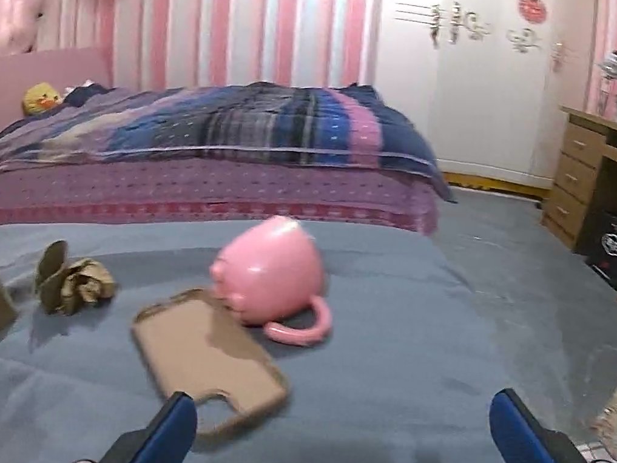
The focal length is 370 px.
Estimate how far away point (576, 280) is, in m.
1.475
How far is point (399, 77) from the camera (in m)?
2.054
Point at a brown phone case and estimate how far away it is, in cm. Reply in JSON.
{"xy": [196, 351], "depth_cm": 26.1}
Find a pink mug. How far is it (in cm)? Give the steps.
Pixel: (267, 273)
Endpoints: (239, 236), (322, 339)
Span in the image = sqrt((322 - 239)**2 + (339 - 236)**2) = 132 px
Actual span ~ 10.2 cm
Distance from the camera = focal length * actual span / span in the image = 370 * 10.2 / 132 = 28.6 cm
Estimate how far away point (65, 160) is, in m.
0.924
